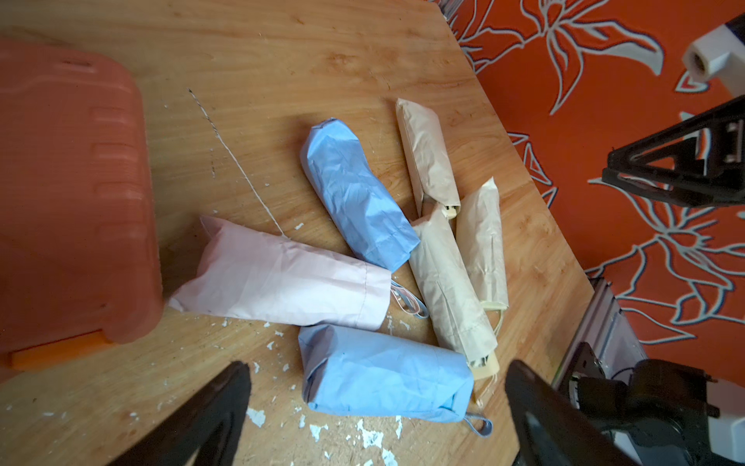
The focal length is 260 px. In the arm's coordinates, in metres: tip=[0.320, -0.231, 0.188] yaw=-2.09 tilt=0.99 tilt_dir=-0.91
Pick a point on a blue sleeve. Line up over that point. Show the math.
Blue sleeve: at (383, 375)
Spot straight below the gripper: (279, 359)
Error right in the picture ≈ 0.073 m
Error up in the picture ≈ -0.011 m
Picture right, in the arm's axes = (cos(yaw), sin(yaw)) = (cos(-2.09), sin(-2.09)) = (-0.496, -0.868)
Picture up, in the arm's axes = (-sin(yaw), cos(yaw)) = (0.868, -0.496)
Move = error right × picture right + error up × picture up = 0.073 × (-0.496, -0.868) + (-0.011) × (0.868, -0.496) = (-0.046, -0.058) m
New position = tip + move = (0.320, -0.231) + (-0.046, -0.058) = (0.274, -0.289) m
Distance to move = √((-0.046)² + (-0.058)²) = 0.074 m
Lined up already (within 0.02 m)? 0.074 ≥ 0.02, so no
